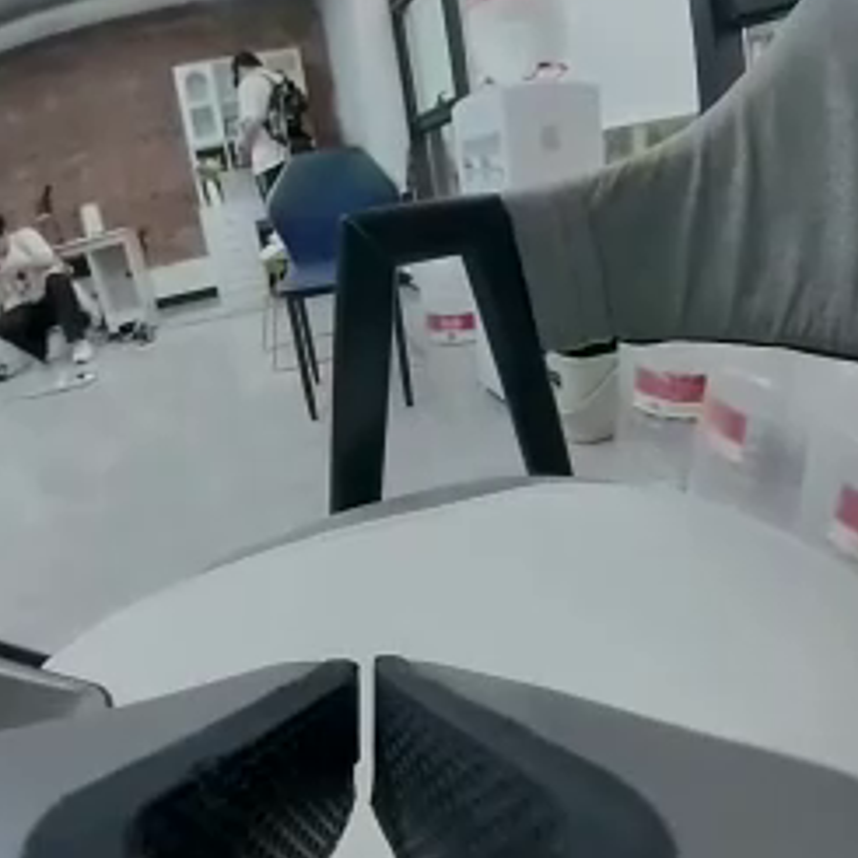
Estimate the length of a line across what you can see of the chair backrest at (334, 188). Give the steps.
Real span: about 42.9 cm
Edges: (282, 239), (368, 157)
Apparent span = sqrt((368 - 282)^2 + (239 - 157)^2) = 119 px
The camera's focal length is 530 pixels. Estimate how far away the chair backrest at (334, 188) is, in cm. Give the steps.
Depth = focal length * real span / apparent span = 530 * 42.9 / 119 = 191.1 cm
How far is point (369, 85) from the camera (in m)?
3.384
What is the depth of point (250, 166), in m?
3.707
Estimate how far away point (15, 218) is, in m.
3.908
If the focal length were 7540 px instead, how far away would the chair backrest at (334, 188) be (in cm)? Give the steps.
Depth = focal length * real span / apparent span = 7540 * 42.9 / 119 = 2718.2 cm
